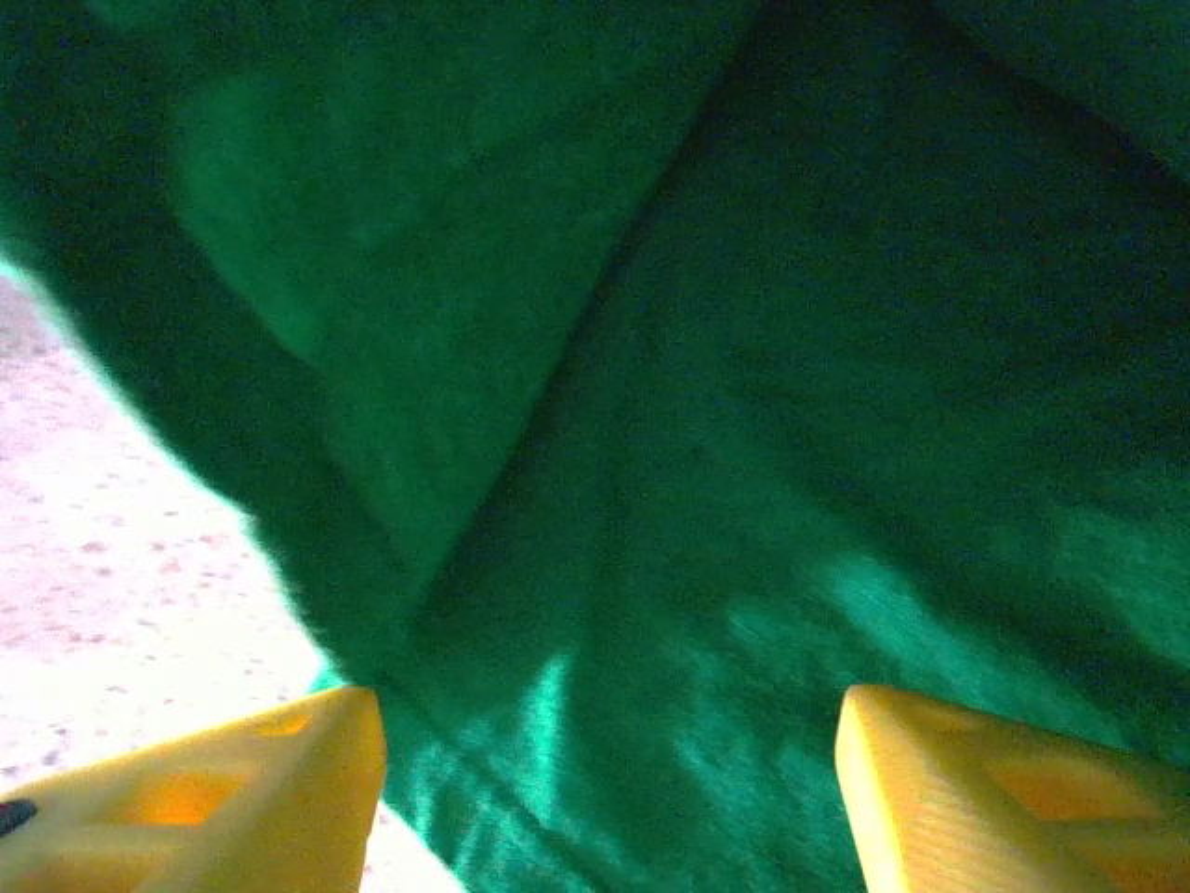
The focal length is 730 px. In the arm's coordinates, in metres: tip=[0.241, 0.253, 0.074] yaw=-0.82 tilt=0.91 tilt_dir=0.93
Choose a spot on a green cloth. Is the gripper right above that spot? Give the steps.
Green cloth: at (666, 373)
Where the gripper would land: (679, 748)
Gap right in the picture: about 0.002 m
Gap up in the picture: about 0.087 m
Picture right, in the arm's axes = (cos(yaw), sin(yaw)) = (cos(-0.82), sin(-0.82)) = (0.682, -0.731)
Picture up, in the arm's axes = (-sin(yaw), cos(yaw)) = (0.731, 0.682)
Move = gap right * picture right + gap up * picture up = 0.002 * (0.682, -0.731) + 0.087 * (0.731, 0.682) = (0.065, 0.058) m
Target = tip + move = (0.241, 0.253) + (0.065, 0.058) = (0.306, 0.311) m
Distance to move = sqrt(0.065^2 + 0.058^2) = 0.087 m
Lined up (within 0.02 m)? 0.087 >= 0.02, so no
